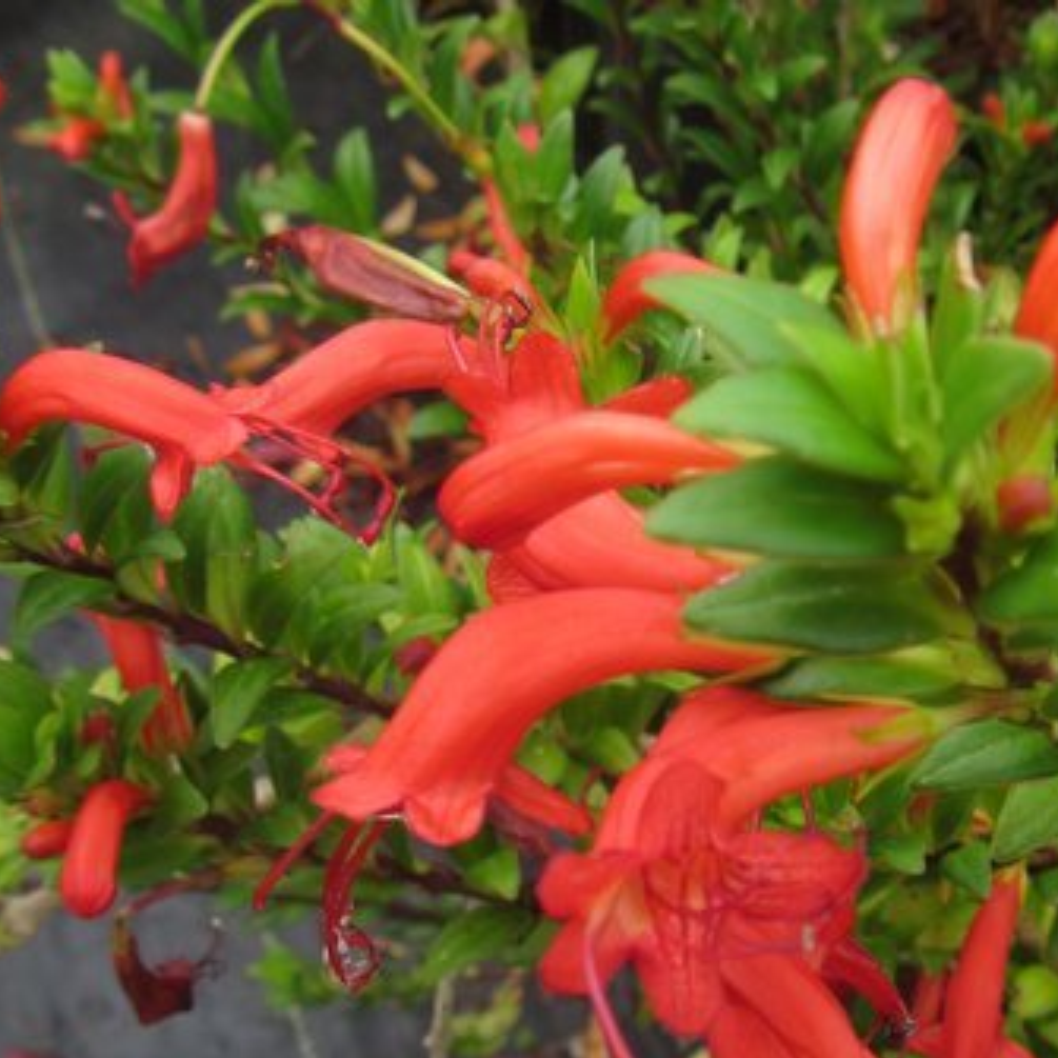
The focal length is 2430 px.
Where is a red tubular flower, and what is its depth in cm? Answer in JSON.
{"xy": [510, 699], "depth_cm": 16.8}
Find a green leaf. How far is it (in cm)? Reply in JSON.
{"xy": [825, 607], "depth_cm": 15.4}
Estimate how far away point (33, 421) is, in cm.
19.1
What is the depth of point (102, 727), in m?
0.223
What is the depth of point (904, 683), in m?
0.163
